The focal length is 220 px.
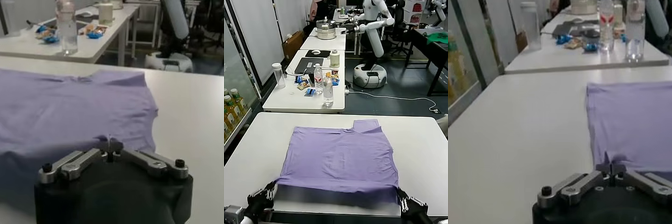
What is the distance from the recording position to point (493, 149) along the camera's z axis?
0.401 meters

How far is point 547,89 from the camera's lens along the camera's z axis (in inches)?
23.54

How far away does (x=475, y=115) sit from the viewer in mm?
516

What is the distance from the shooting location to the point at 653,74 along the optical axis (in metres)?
0.603

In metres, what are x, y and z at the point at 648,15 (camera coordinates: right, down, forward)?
(0.890, -0.981, 2.061)

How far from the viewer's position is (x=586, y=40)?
3.302ft

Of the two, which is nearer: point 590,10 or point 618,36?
point 618,36

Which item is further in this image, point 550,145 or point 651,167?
point 550,145

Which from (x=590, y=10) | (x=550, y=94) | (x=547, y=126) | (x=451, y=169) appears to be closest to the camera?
(x=451, y=169)

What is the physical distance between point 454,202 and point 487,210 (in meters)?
0.053

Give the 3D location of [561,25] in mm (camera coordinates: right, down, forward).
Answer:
(16, -567, 1439)

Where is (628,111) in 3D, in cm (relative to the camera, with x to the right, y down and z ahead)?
(14.8, -0.2, 44.7)

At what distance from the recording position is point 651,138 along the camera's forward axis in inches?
13.95

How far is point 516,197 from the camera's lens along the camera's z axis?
30.0 centimetres

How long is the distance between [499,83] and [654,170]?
52.9 centimetres

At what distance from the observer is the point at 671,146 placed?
0.329 m

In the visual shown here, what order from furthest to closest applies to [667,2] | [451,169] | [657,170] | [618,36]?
1. [667,2]
2. [618,36]
3. [451,169]
4. [657,170]

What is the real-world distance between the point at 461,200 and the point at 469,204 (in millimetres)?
14

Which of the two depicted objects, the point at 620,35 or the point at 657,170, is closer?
the point at 657,170

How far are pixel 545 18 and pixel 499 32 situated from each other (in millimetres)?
2454

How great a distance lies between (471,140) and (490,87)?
25.7cm

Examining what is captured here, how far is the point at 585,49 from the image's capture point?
2.928 ft

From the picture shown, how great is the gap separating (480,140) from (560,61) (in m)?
0.473
